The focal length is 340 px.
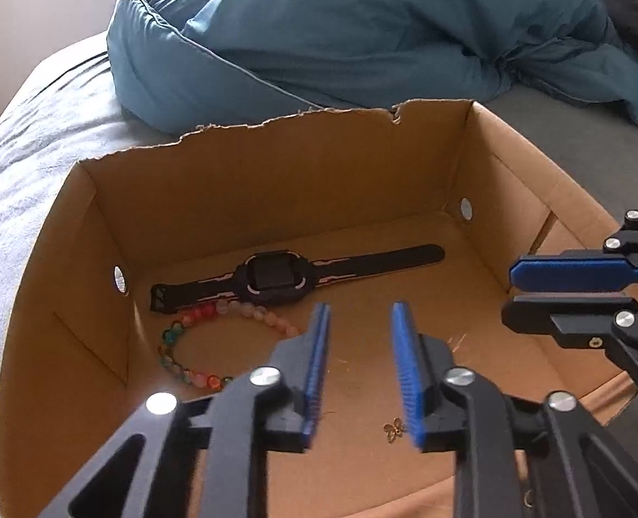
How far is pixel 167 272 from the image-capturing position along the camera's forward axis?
256mm

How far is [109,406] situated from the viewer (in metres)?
0.16

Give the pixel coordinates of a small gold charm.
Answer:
(394, 429)

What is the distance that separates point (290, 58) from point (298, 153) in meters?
0.20

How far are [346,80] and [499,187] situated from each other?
251 millimetres

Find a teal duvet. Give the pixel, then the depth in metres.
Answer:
(356, 16), 0.321 metres

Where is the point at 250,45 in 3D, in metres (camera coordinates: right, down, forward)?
(-0.087, -0.245, 0.335)

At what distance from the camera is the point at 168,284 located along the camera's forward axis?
249mm

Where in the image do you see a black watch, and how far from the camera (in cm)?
(274,275), 23.8 cm

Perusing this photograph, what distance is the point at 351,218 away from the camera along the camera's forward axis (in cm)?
27.6

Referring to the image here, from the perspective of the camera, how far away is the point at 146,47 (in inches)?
13.08

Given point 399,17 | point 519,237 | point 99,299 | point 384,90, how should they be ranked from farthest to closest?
point 384,90
point 399,17
point 519,237
point 99,299

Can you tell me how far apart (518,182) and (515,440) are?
0.625ft

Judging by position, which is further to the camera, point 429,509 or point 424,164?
point 424,164

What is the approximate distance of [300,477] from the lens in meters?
0.16

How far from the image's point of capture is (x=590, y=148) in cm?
38.6

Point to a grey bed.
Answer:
(26, 170)

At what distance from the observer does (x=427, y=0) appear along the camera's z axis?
1.033 ft

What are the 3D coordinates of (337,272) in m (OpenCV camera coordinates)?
(0.013, 0.010, 0.251)

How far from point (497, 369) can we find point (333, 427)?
0.379 feet

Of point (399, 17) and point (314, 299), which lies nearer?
point (314, 299)

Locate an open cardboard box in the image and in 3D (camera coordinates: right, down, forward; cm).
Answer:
(268,170), at (-3.5, -6.0, 22.6)
